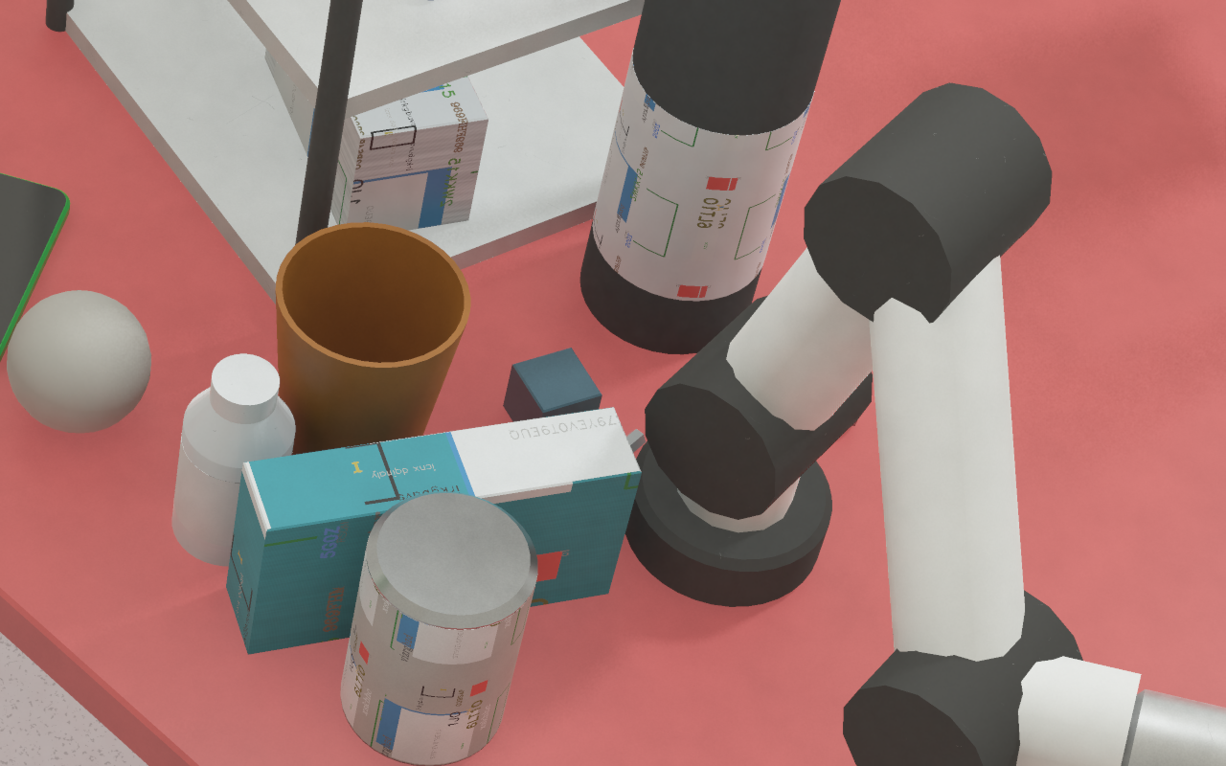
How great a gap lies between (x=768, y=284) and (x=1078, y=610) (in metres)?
0.24

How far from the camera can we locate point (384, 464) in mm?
1514

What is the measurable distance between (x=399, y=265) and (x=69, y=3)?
0.30 m

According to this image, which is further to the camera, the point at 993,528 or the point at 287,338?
the point at 287,338

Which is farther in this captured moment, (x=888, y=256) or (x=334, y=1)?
(x=334, y=1)

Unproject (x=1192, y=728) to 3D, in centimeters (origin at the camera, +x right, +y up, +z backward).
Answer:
(24.1, -14.4, -142.9)

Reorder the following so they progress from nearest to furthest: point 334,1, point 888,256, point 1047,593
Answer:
point 888,256, point 334,1, point 1047,593

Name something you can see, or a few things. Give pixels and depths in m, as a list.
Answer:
- can (437, 627): 1.443 m
- cup (367, 319): 1.613 m

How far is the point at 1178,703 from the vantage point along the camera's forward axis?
1.44m

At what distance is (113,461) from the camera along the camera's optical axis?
1607mm

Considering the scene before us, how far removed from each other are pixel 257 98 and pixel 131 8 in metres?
0.09

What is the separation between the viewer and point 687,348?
67.28 inches

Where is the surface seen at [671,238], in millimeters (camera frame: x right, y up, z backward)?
(28, 69, -1651)

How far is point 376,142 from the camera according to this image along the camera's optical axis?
165.8 cm

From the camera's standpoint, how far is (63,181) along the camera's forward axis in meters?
1.72

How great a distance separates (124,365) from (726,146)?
0.30m

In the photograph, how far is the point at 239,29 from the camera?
179.2 cm

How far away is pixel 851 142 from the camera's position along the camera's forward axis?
1.83 m
